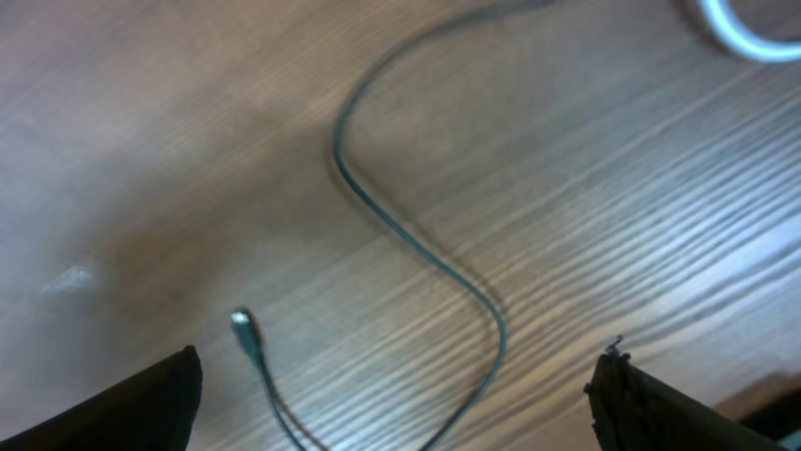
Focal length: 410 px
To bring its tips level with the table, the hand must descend 17.6 centimeters.
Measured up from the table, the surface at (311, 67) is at 0.0 centimeters.
